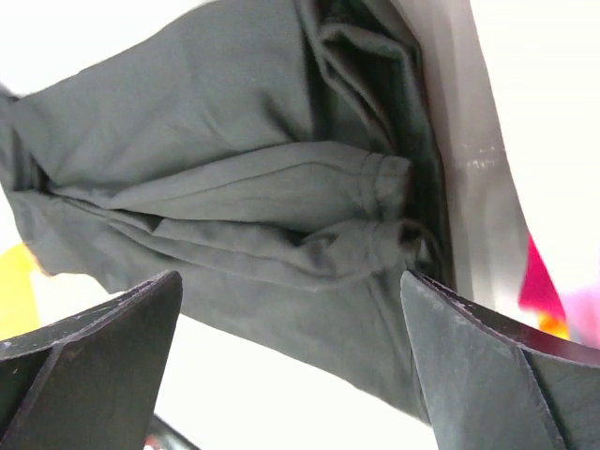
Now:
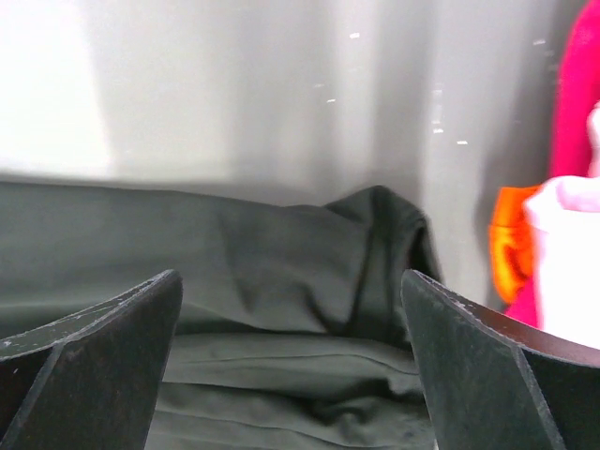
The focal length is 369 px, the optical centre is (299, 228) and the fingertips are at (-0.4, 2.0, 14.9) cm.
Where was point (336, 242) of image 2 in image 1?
[279, 29]
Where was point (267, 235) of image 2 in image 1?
[220, 42]
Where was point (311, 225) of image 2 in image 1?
[253, 16]
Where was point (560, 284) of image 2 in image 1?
out of view
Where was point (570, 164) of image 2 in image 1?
out of view
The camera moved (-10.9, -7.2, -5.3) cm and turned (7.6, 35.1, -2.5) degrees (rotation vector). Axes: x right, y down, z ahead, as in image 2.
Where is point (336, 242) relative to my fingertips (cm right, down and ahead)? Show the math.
Same point in image 1: (279, 29)
Lens distortion: small
Corrected for the turn = (279, 29) rotated by (-7.6, -35.1, 2.5) degrees = (31, 43)
Disparity in x = 31 − 336 = -305 px
Pixels from centre = 31 − 299 = -268 px
Depth = (focal length × move right − pixels from centre × move ahead) / disparity = (369 × (-10.9) − (-268) × (-5.3)) / (-305) = (-4022.1 − 1420.4) / (-305) = -5442.5 / (-305) = 17.8 cm
Right of the camera = (x − centre x) × depth / focal length = (336 − 299) × 17.8 / 369 = 1.8 cm
Down from the camera = (y − centre y) × depth / focal length = (242 − 228) × 17.8 / 369 = 0.7 cm
Offset = (right, down, depth) − fingertips = (1.8, 0.7, 17.8) − (-0.4, 2.0, 14.9) = (2.2, -1.3, 2.9) cm
Between the fingers? no
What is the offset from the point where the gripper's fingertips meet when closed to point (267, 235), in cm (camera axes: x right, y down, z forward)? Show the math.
Same point in image 1: (220, 42)
Lens distortion: small
Corrected for the turn = (220, 42) rotated by (-7.6, -35.1, 2.5) degrees = (-67, 30)
Disparity in x = -67 − 267 = -334 px
Pixels from centre = -67 − 299 = -366 px
Depth = (focal length × move right − pixels from centre × move ahead) / disparity = (369 × (-10.9) − (-366) × (-5.3)) / (-334) = (-4022.1 − 1939.8) / (-334) = -5961.9 / (-334) = 17.8 cm
Right of the camera = (x − centre x) × depth / focal length = (267 − 299) × 17.8 / 369 = -1.5 cm
Down from the camera = (y − centre y) × depth / focal length = (235 − 228) × 17.8 / 369 = 0.3 cm
Offset = (right, down, depth) − fingertips = (-1.5, 0.3, 17.8) − (-0.4, 2.0, 14.9) = (-1.1, -1.7, 2.9) cm
Between the fingers? no
